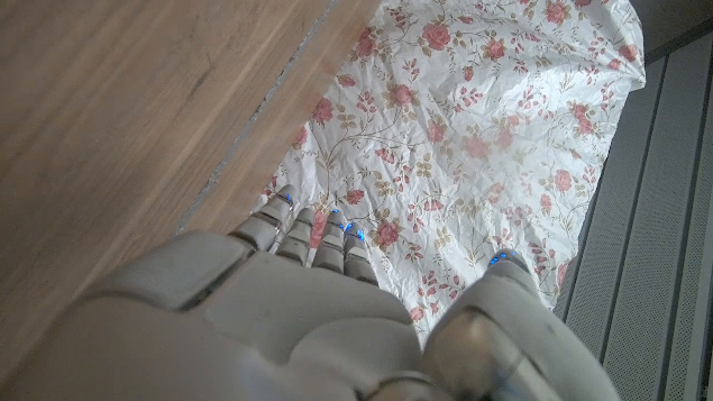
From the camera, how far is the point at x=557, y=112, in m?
0.756 metres, roughly.

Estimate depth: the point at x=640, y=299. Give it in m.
It's 1.150 metres away.

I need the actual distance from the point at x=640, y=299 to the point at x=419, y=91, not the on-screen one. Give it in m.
Around 1.455 metres, point to point.

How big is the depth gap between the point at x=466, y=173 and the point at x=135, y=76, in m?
By about 0.512 metres.

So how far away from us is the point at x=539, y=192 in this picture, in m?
0.712 metres.

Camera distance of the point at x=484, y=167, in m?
Approximately 0.665 metres.

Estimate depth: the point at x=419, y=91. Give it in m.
It's about 0.664 metres away.

